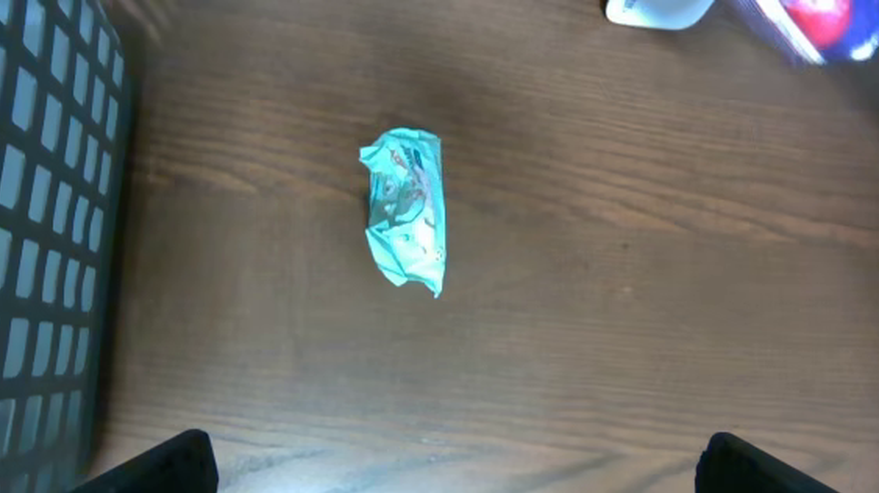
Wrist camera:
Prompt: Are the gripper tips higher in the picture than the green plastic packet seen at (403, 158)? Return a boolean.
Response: false

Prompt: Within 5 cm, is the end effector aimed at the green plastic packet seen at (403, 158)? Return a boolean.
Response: true

